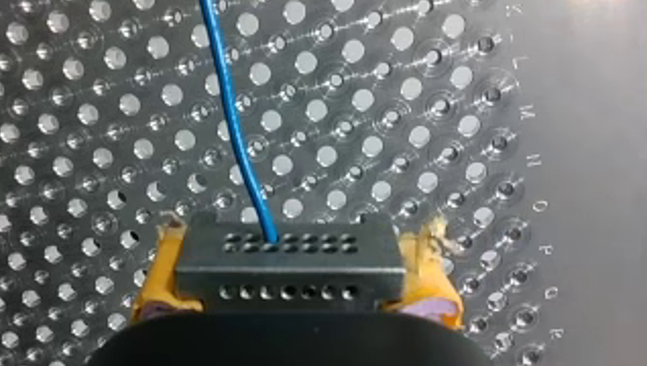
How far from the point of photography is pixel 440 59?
0.254 meters

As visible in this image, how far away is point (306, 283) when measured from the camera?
117 mm

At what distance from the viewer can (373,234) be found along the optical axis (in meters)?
0.128

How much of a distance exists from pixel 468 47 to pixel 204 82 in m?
0.111

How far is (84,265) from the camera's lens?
0.951 feet

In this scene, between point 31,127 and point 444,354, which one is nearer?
point 444,354

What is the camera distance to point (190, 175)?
0.274 m

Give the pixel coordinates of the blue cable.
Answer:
(228, 94)

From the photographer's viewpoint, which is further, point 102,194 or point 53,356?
point 53,356

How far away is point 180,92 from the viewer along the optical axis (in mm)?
265

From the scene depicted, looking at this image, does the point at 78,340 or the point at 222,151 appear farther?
the point at 78,340

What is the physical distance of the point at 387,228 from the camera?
130mm

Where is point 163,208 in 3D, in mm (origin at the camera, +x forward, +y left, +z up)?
(279, 74, -12)

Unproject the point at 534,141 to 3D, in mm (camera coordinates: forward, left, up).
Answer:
(260, -87, 17)

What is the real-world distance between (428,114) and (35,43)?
0.569ft

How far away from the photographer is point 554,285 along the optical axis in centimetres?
27.5

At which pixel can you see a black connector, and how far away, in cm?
(285, 261), 11.8 cm

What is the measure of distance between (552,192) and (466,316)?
6.7 cm

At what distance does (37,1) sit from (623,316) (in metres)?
0.290
